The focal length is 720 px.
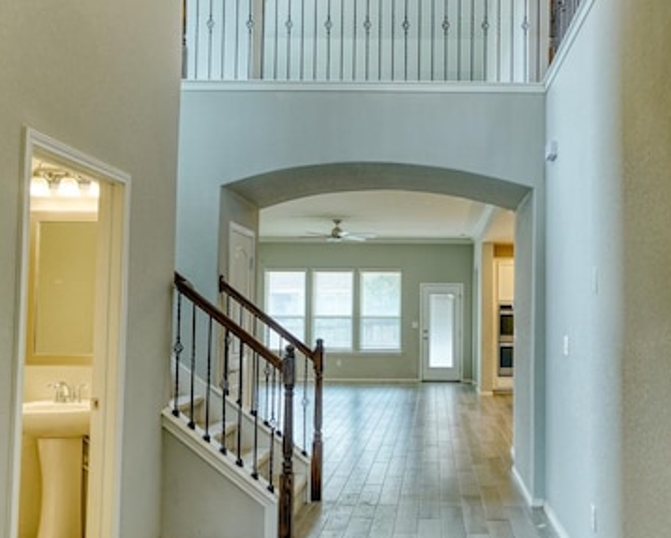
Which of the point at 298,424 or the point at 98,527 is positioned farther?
the point at 298,424

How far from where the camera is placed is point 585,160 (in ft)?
12.4

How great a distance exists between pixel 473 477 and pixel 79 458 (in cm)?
328

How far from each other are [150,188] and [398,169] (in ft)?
7.18

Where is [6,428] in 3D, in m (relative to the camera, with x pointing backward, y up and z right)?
(-2.59, -0.57, -1.18)

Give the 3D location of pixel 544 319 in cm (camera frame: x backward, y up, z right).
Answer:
(-502, -36, 147)

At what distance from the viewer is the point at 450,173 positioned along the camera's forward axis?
17.7 ft

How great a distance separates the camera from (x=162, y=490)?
4063 millimetres

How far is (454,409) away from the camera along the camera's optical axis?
394 inches

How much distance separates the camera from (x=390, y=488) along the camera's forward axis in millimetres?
5479

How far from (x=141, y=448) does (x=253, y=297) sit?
2.58 m

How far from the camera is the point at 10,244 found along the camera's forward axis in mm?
2598

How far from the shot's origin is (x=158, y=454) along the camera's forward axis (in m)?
4.00

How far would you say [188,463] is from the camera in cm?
407

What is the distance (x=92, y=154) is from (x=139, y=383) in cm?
121

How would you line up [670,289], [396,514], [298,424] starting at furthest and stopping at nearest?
[298,424]
[396,514]
[670,289]

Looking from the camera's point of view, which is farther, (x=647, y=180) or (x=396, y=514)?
(x=396, y=514)

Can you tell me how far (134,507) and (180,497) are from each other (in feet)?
1.38

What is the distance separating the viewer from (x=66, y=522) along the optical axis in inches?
151

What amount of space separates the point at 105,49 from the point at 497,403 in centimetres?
867

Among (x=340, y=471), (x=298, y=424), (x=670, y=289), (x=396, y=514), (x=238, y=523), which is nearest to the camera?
(x=670, y=289)

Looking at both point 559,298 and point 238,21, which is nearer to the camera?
point 559,298

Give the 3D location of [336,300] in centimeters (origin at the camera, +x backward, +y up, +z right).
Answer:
(-1401, -63, 3)
